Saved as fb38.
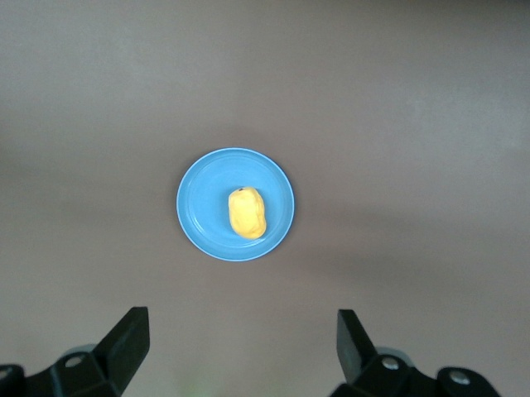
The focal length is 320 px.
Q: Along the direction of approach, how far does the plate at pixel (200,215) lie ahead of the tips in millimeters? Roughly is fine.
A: 402
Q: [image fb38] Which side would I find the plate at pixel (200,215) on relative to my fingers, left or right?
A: left
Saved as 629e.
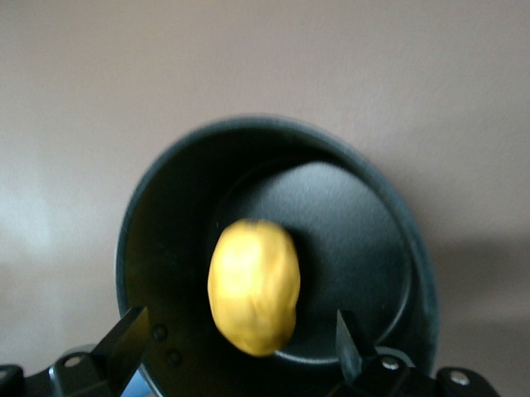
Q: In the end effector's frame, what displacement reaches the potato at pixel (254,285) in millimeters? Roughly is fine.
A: right by 3, up by 8, forward by 21
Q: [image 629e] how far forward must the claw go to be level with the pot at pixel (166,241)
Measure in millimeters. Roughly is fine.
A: 65
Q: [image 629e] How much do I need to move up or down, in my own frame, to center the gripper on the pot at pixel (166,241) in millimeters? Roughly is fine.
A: up by 23
